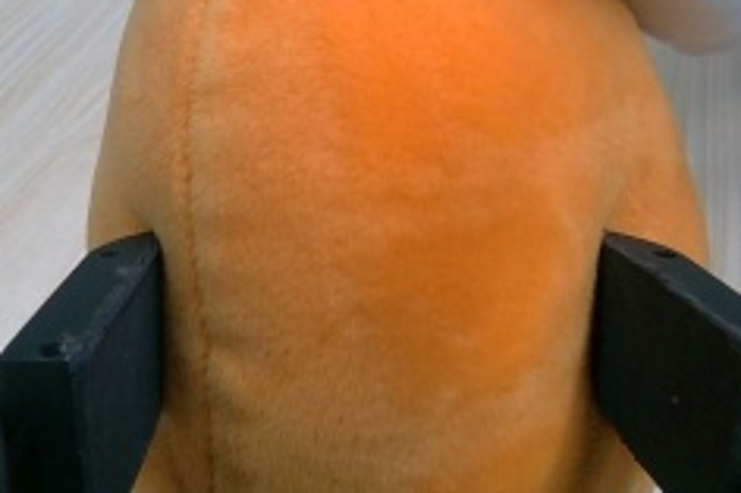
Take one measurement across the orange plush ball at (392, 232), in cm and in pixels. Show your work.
Real size ≈ 8.9 cm
Opposite edges: (92, 232), (701, 232)
Apparent size = 701 - 92 = 609 px
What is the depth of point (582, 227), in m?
0.083
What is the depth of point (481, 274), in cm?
7.7
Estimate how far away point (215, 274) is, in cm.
7.8
